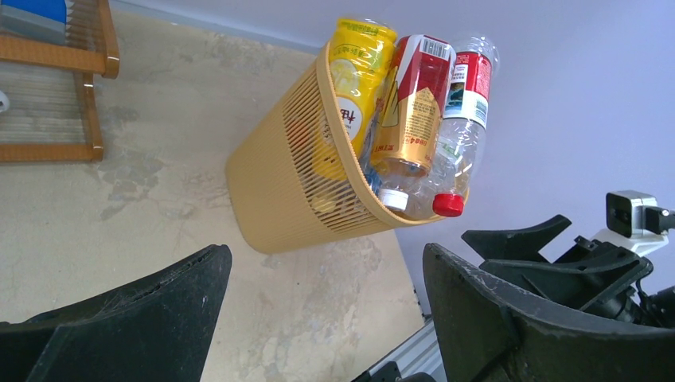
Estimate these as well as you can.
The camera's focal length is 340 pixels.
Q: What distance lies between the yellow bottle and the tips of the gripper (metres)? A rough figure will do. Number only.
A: 0.27
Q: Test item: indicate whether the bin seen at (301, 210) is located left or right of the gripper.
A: left
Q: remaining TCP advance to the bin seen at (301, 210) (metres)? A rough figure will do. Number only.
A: 0.19
